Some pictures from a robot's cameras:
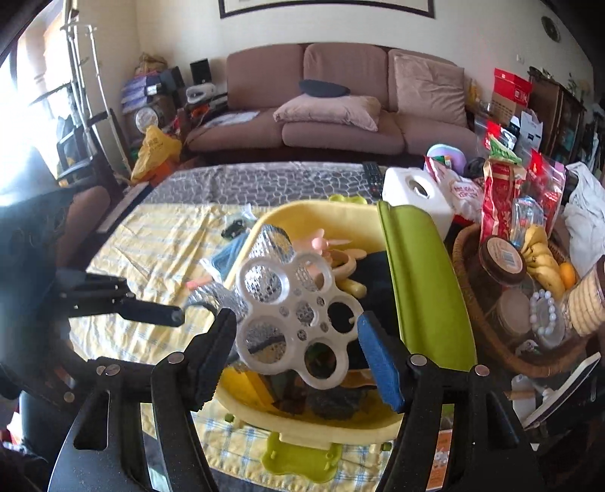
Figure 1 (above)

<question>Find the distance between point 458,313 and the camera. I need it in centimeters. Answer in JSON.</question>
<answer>{"estimate_cm": 14.0}</answer>
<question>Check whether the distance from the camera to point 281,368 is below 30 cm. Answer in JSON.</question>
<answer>{"estimate": true}</answer>
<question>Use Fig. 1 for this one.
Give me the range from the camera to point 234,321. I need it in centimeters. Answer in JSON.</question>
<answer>{"estimate_cm": 10.4}</answer>
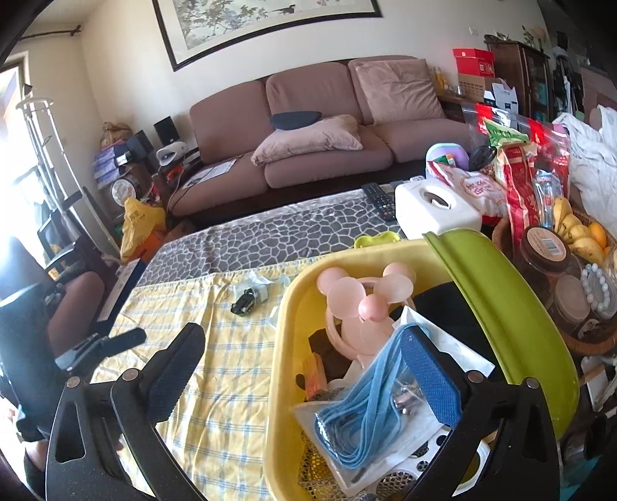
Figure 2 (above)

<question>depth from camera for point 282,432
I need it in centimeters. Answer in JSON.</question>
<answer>{"estimate_cm": 13.3}</answer>
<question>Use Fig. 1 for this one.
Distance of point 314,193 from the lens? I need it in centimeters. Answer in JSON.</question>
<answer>{"estimate_cm": 59.4}</answer>
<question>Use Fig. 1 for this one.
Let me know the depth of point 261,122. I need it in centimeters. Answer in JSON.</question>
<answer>{"estimate_cm": 113.4}</answer>
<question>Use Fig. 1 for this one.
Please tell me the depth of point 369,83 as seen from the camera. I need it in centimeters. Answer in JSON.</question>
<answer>{"estimate_cm": 126.0}</answer>
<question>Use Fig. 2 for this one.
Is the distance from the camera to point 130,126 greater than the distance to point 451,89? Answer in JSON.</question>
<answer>{"estimate": true}</answer>
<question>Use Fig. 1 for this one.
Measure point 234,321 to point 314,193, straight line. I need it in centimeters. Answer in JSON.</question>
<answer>{"estimate_cm": 52.8}</answer>
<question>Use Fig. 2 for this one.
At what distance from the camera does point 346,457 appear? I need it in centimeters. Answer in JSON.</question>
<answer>{"estimate_cm": 10.9}</answer>
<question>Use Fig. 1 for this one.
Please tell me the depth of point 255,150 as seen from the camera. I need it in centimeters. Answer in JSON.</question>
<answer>{"estimate_cm": 118.7}</answer>
